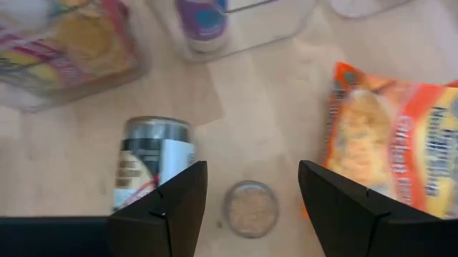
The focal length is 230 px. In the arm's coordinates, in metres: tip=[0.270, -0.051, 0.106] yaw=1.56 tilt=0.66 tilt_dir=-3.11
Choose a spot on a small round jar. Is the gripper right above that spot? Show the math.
Small round jar: pixel (250, 208)
Spot straight below the gripper: (245, 184)
Error right in the picture ≈ 0.004 m
Error up in the picture ≈ -0.021 m
Picture right, in the arm's axes = (cos(yaw), sin(yaw)) = (cos(1.56), sin(1.56)) = (0.011, 1.000)
Picture up, in the arm's axes = (-sin(yaw), cos(yaw)) = (-1.000, 0.011)
Move = error right · picture right + error up · picture up = 0.004 · (0.011, 1.000) + (-0.021) · (-1.000, 0.011) = (0.021, 0.004) m
Goal = tip + move = (0.270, -0.051) + (0.021, 0.004) = (0.291, -0.047) m
Distance to move = √(0.021² + 0.004²) = 0.021 m
Lined up (within 0.02 m)? 0.021 ≥ 0.02, so no
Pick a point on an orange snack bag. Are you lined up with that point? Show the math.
Orange snack bag: pixel (393, 143)
Spot straight below the gripper: (245, 184)
Error right in the picture ≈ 0.111 m
Error up in the picture ≈ 0.026 m
Picture right, in the arm's axes = (cos(yaw), sin(yaw)) = (cos(1.56), sin(1.56)) = (0.011, 1.000)
Picture up, in the arm's axes = (-sin(yaw), cos(yaw)) = (-1.000, 0.011)
Move = error right · picture right + error up · picture up = 0.111 · (0.011, 1.000) + 0.026 · (-1.000, 0.011) = (-0.025, 0.111) m
Goal = tip + move = (0.270, -0.051) + (-0.025, 0.111) = (0.245, 0.060) m
Distance to move = √((-0.025)² + 0.111²) = 0.114 m
Lined up (within 0.02 m)? 0.114 ≥ 0.02, so no
